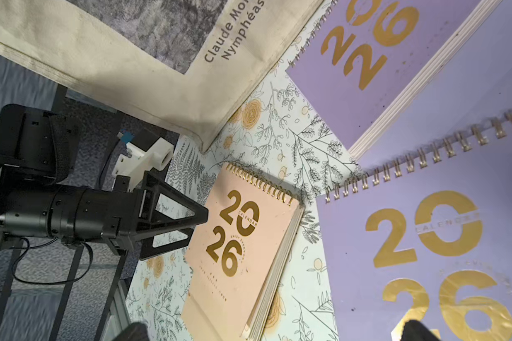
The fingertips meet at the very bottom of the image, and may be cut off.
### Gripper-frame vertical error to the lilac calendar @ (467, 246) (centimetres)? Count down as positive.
2.3

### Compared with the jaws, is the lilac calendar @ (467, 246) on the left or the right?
right

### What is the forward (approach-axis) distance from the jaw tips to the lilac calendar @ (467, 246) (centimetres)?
7.4

